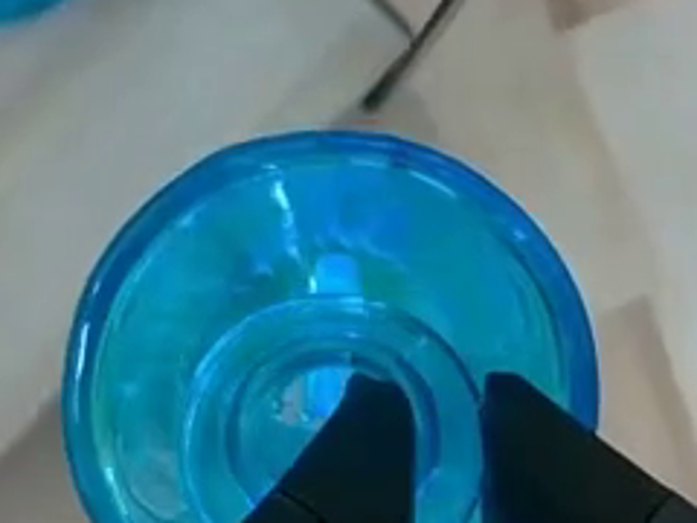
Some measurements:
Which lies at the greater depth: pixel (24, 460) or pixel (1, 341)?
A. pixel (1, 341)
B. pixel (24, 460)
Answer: B
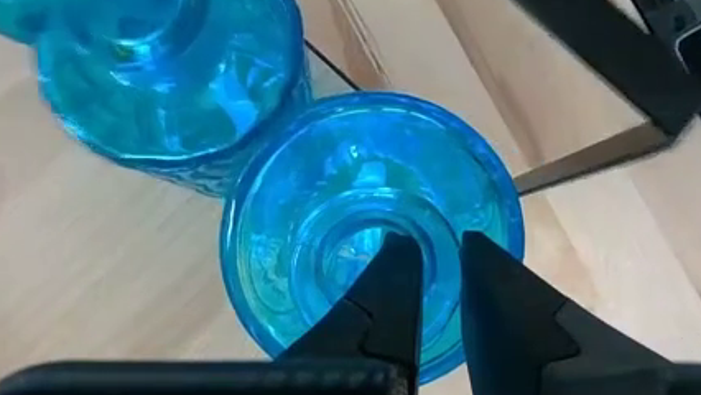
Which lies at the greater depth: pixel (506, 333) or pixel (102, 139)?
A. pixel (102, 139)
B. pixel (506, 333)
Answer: A
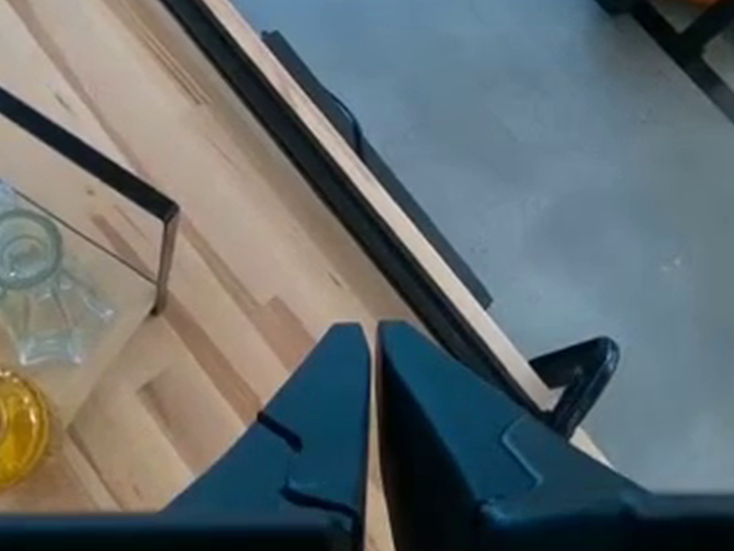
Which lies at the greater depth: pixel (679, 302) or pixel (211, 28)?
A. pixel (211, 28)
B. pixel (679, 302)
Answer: B
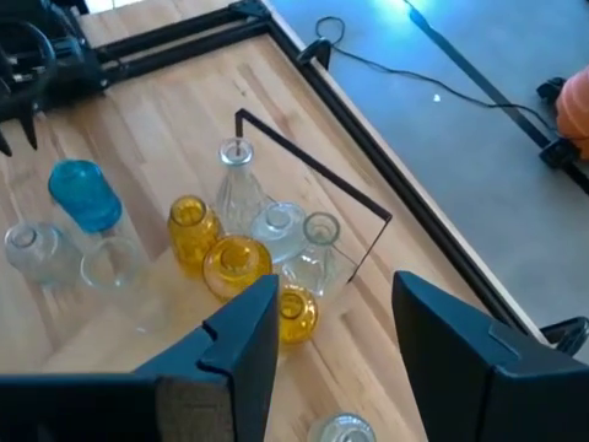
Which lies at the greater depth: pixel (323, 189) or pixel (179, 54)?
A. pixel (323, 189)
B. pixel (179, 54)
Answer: B
